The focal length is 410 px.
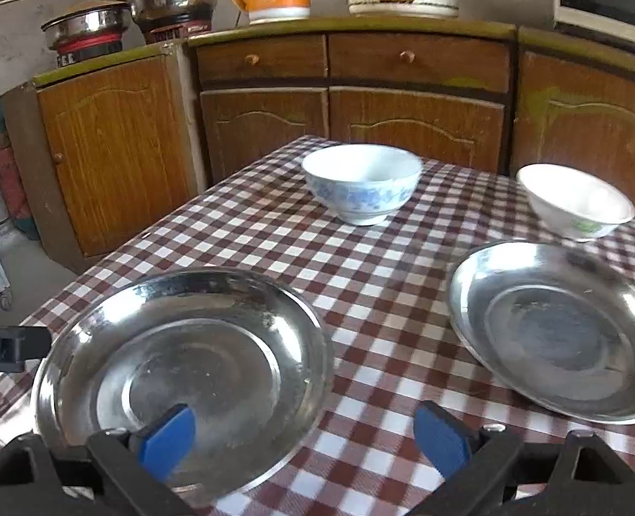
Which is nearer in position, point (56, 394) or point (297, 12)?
point (56, 394)

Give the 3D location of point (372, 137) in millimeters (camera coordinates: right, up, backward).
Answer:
(116, 255, -827)

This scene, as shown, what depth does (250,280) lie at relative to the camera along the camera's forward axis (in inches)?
12.44

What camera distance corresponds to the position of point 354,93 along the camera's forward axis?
2.619 feet

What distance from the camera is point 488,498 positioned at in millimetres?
60

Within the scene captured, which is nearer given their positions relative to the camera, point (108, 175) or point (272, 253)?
point (272, 253)

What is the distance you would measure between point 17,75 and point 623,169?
7.311 feet

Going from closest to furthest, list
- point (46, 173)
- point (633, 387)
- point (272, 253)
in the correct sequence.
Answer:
1. point (633, 387)
2. point (272, 253)
3. point (46, 173)

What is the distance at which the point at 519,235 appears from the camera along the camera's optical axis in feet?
1.375

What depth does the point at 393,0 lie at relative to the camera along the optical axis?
745mm

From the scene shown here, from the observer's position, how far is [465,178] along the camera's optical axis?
56.1 cm

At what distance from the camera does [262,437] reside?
0.225 m

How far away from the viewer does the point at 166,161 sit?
1.041m

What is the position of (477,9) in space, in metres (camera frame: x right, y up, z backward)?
(0.457, 0.730, -0.947)

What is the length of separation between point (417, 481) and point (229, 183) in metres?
0.455

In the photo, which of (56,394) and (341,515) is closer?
(341,515)

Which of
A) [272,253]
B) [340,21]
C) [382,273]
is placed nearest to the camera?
[382,273]

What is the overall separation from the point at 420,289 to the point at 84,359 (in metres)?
0.282

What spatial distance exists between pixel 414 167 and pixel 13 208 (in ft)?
5.620

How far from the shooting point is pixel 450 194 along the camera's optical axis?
505 mm

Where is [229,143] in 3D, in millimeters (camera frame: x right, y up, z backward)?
(-224, 301, -1015)

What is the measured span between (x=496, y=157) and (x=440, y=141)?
115 millimetres

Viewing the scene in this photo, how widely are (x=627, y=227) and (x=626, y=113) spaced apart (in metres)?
0.258
